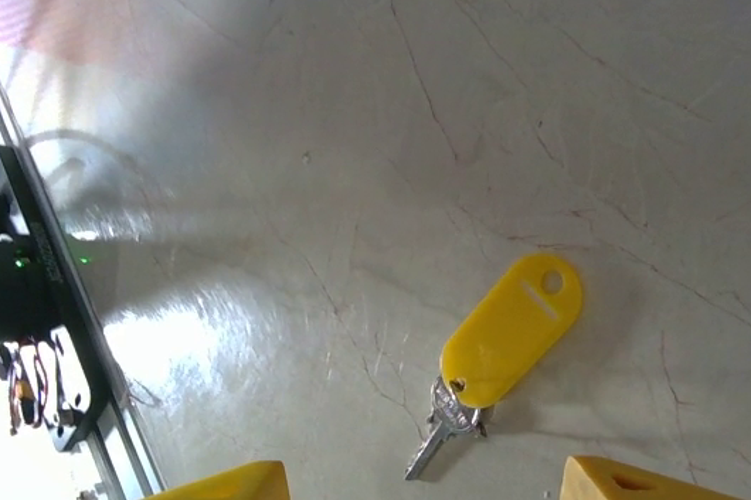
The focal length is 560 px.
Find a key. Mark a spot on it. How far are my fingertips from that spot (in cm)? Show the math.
Where the fingertips would meet: pixel (423, 490), depth ~ 9.3 cm
Key: pixel (513, 329), depth ~ 14.5 cm
Ahead = object depth - fingertip depth = 14.5 - 9.3 = 5.2 cm
Right of the fingertips ~ 2.4 cm
Down from the fingertips ~ -2.3 cm
Distance = sqrt(ahead**2 + right**2 + down**2) = sqrt(5.2**2 + 2.4**2 + (-2.3)**2) = 6.2 cm
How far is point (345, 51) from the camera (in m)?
0.18
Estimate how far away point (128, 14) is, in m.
0.26
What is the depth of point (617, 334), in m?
0.13
